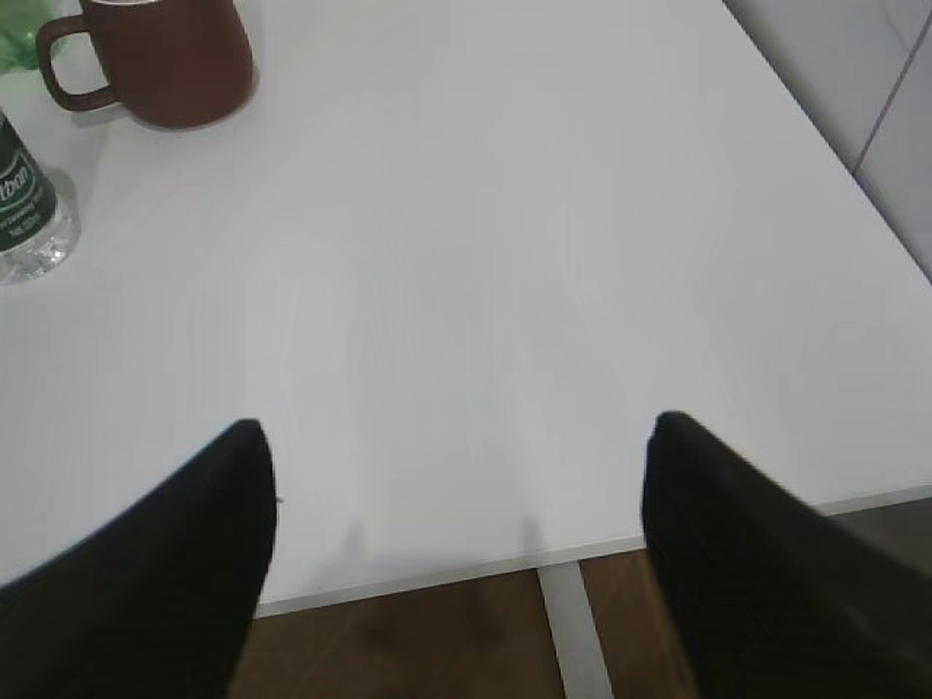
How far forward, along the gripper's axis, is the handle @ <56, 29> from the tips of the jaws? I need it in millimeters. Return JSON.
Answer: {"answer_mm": 295}
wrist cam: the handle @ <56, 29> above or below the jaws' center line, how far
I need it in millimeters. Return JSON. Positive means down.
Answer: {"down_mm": -58}
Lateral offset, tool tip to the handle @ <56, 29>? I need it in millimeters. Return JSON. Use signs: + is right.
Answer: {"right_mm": -198}
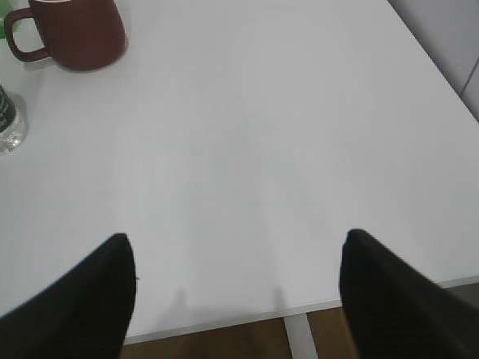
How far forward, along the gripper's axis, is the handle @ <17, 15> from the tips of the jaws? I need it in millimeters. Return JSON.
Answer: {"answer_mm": 294}
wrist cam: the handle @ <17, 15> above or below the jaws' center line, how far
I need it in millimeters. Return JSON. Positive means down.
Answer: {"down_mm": -59}
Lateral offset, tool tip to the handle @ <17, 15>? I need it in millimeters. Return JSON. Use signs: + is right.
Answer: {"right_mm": -193}
